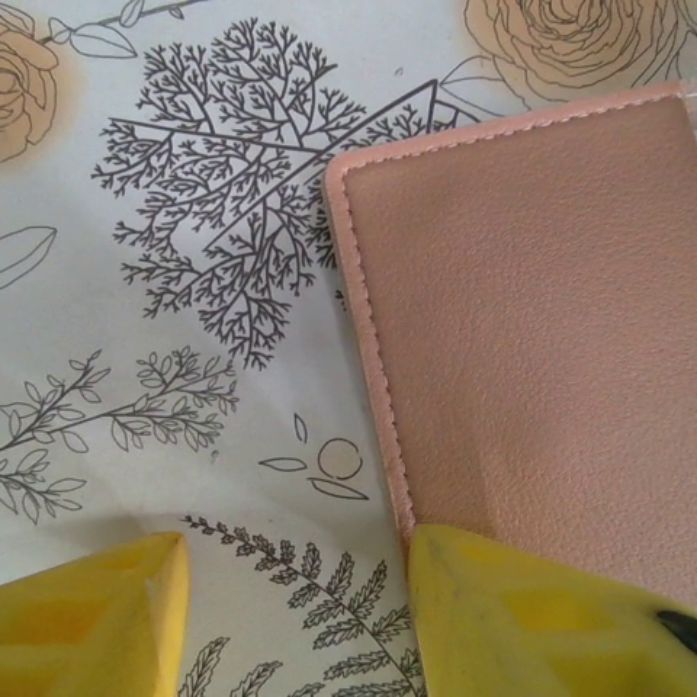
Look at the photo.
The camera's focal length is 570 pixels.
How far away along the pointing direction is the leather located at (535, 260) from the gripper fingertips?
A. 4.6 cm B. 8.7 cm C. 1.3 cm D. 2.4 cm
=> D
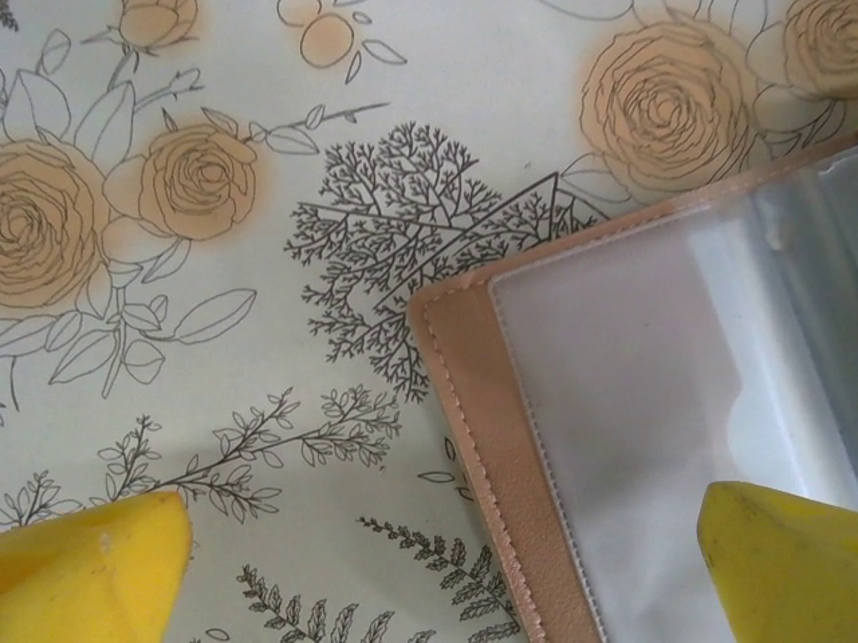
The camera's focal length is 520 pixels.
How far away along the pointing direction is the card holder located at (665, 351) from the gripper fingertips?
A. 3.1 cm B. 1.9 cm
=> A
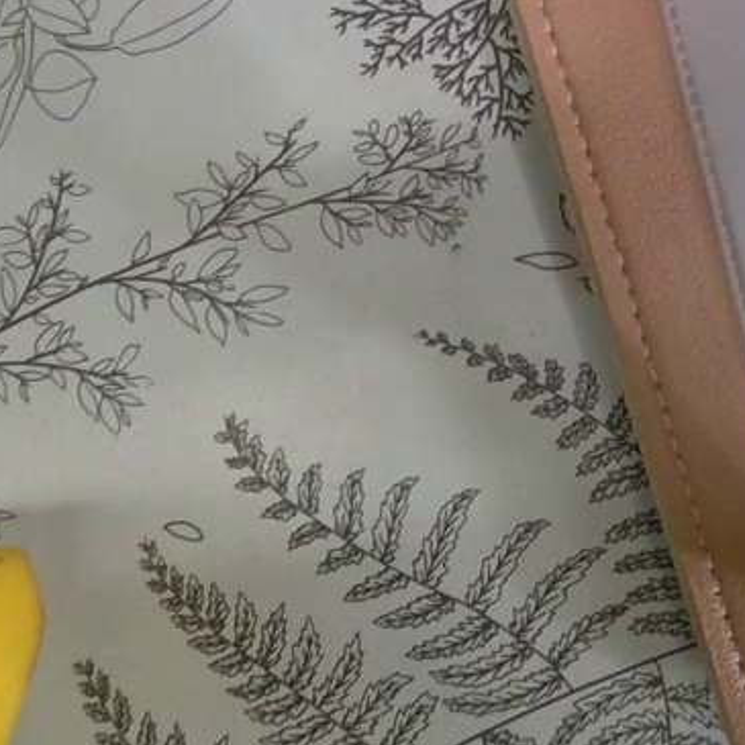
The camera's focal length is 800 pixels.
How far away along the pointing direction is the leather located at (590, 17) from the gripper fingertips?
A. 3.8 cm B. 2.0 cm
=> A
